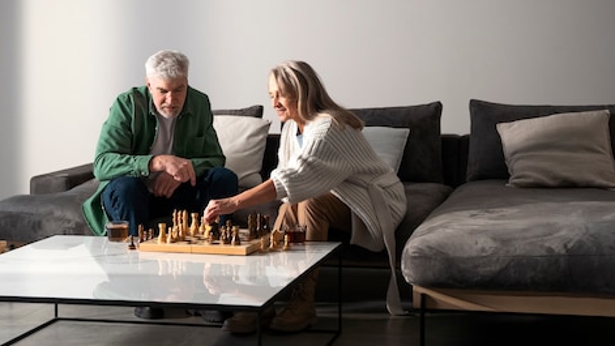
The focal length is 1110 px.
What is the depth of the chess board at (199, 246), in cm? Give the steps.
Opposite edges: (137, 248), (262, 247)
Actual size ≈ 37.9 cm
Size in pixels = √((262 − 137)² + (248 − 247)²) = 125 px
Distance from the camera = focal length × actual size ÷ size in pixels = 1110 × 37.9 ÷ 125 = 336.6 cm
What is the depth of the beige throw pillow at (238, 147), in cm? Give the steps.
Opposite edges: (242, 116), (243, 187)
Actual size ≈ 31.8 cm
Size in pixels = √((243 − 242)² + (187 − 116)²) = 71 px
Distance from the camera = focal length × actual size ÷ size in pixels = 1110 × 31.8 ÷ 71 = 497.2 cm
